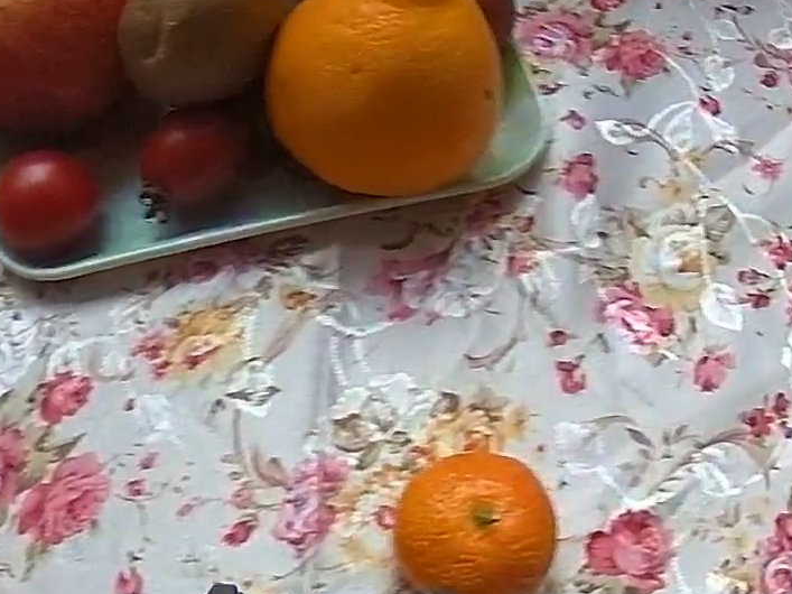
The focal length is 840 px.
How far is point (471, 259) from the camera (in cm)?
24.5
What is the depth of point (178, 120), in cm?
23.5
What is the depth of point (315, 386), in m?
0.232
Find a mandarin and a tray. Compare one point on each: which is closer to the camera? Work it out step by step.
Mandarin: pixel (477, 546), depth ≈ 18.7 cm
Tray: pixel (136, 249), depth ≈ 24.1 cm
Compare the depths: 18.7 < 24.1
Closer: mandarin
